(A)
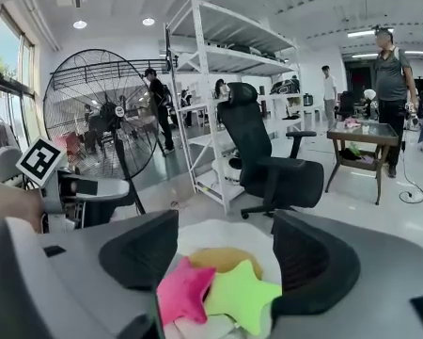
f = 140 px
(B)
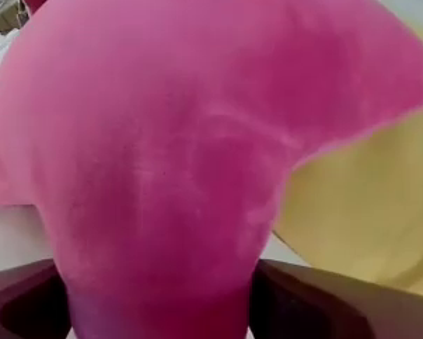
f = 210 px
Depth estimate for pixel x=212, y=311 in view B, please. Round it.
6 centimeters
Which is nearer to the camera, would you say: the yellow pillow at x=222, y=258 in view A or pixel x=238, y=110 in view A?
The yellow pillow at x=222, y=258 in view A
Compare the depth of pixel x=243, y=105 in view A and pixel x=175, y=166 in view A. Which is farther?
Pixel x=175, y=166 in view A
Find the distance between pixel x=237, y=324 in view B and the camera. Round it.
7 centimeters
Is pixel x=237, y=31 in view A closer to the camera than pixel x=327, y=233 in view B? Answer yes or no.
No
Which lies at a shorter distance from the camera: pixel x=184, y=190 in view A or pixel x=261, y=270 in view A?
Pixel x=261, y=270 in view A
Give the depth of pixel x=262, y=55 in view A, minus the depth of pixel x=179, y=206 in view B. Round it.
142 centimeters
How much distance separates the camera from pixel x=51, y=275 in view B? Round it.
5 centimeters
